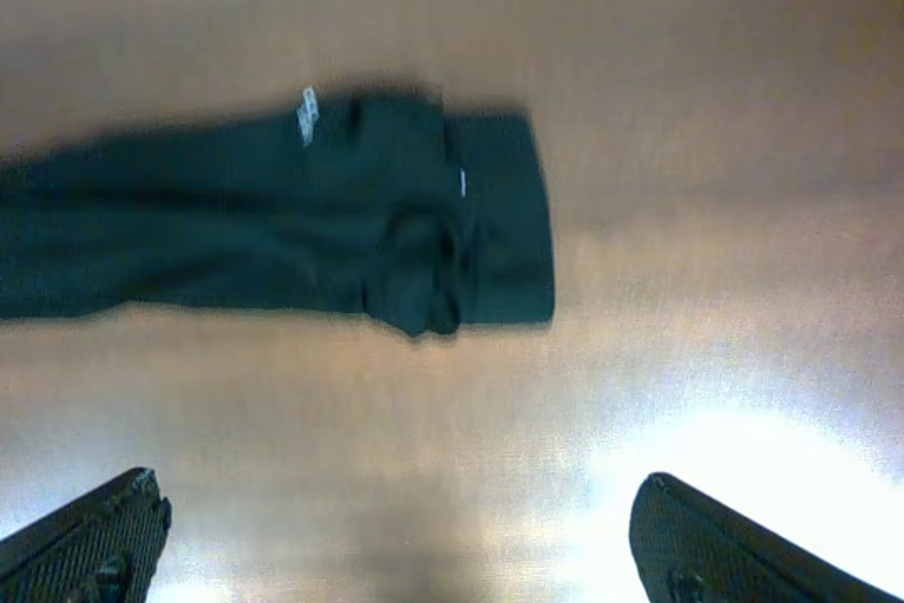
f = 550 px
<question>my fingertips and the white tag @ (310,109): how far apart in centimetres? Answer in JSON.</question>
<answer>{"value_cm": 41.7}</answer>
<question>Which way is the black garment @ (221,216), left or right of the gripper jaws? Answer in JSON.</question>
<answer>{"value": "left"}</answer>
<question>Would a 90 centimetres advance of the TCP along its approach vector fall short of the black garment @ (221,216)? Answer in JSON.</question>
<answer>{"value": false}</answer>
